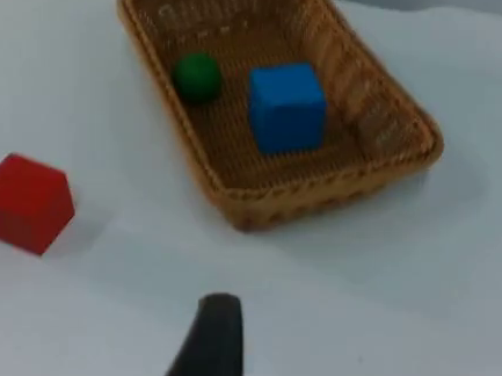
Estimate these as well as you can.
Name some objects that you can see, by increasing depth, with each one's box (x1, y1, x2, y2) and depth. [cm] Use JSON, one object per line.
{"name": "blue cube", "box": [248, 64, 327, 154], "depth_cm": 54.1}
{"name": "green ball", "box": [172, 53, 221, 103], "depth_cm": 59.6}

